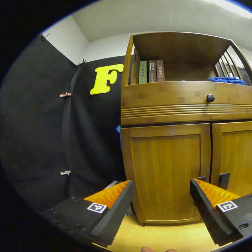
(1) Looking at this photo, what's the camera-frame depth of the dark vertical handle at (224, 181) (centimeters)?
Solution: 20.7 cm
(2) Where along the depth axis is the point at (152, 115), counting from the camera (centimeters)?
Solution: 33.2 cm
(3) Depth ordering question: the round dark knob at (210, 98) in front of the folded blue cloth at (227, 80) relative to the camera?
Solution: Yes
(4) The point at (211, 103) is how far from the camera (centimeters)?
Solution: 27.0 cm
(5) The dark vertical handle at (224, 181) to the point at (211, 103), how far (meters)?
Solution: 0.292 m
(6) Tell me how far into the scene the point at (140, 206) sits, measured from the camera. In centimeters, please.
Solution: 33.6 cm
